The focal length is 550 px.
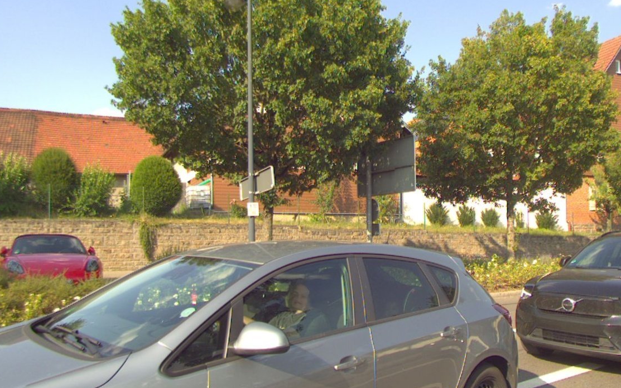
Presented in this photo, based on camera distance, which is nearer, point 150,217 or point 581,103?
point 581,103

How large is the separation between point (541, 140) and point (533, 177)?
1.19 metres

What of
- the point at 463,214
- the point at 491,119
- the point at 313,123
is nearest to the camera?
the point at 313,123

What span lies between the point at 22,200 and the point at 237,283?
2150 cm

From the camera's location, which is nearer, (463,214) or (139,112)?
(139,112)

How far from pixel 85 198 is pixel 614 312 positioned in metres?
20.0

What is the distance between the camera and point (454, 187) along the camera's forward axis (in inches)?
736

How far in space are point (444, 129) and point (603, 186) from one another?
1933cm

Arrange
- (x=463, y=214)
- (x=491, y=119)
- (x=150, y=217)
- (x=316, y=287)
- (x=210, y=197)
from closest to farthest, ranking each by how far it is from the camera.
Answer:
(x=316, y=287) → (x=491, y=119) → (x=150, y=217) → (x=210, y=197) → (x=463, y=214)

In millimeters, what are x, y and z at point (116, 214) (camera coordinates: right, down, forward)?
(-7859, 828, 22724)

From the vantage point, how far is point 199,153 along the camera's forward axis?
13820 millimetres

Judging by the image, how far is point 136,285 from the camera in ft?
12.1

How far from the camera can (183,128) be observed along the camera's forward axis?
1300 cm

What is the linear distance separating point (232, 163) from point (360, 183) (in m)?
3.79

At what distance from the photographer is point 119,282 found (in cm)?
351

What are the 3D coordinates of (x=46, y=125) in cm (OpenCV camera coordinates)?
(-1902, -468, 4090)

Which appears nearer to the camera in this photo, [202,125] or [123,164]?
[202,125]

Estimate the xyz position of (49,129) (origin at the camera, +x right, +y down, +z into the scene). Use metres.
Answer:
(-18.63, -4.35, 40.63)

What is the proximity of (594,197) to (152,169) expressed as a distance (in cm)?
2709

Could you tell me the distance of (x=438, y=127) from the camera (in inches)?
729

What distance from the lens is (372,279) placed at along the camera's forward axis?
11.2ft

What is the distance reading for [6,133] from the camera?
38550mm

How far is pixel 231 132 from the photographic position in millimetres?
13599
